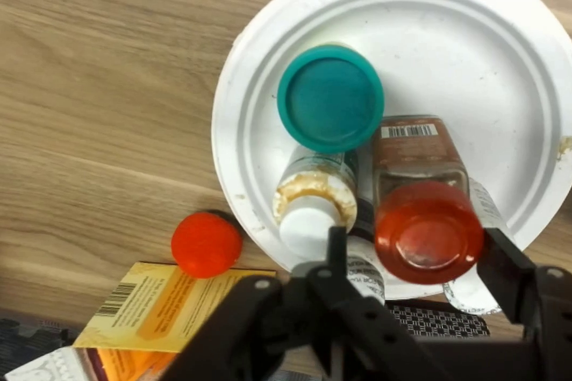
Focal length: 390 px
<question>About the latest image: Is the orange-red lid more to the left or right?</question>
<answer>right</answer>
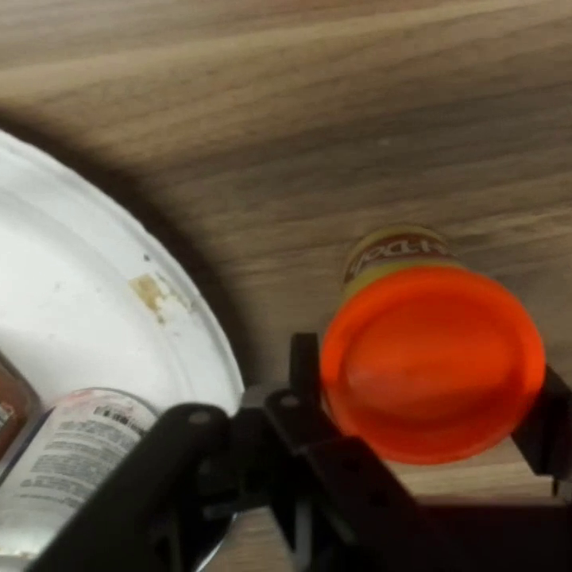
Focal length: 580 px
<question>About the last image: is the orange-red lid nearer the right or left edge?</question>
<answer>right</answer>
